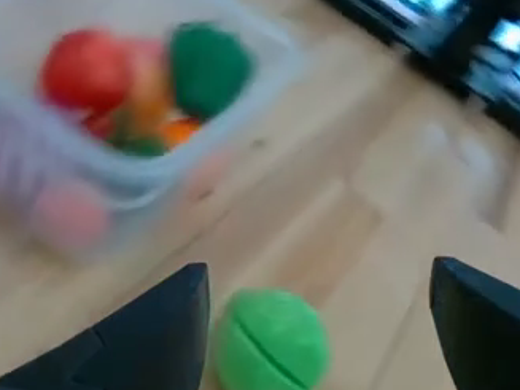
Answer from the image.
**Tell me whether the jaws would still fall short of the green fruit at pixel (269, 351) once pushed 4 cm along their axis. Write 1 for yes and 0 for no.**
1

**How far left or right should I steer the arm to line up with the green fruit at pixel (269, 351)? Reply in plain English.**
1.1 cm left or so.

